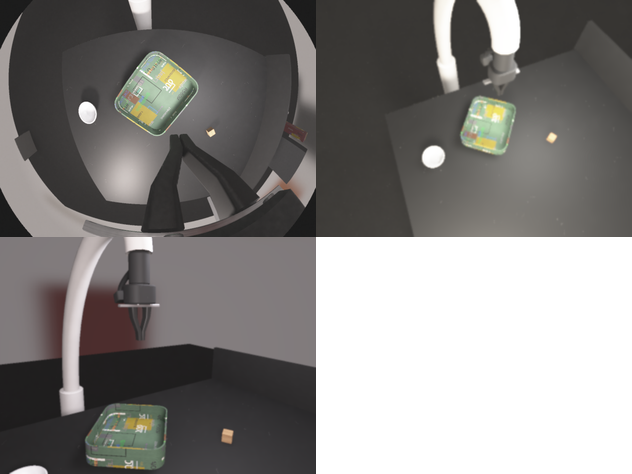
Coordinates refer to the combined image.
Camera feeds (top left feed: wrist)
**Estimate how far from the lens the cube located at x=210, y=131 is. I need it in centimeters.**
38.2 centimeters

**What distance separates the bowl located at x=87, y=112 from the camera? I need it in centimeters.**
35.9 centimeters

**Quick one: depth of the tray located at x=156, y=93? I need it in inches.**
13.8 inches

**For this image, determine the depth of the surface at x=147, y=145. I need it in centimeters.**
41.6 centimeters

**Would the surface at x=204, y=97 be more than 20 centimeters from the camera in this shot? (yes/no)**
yes

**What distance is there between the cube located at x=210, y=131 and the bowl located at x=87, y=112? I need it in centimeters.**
49.0 centimeters

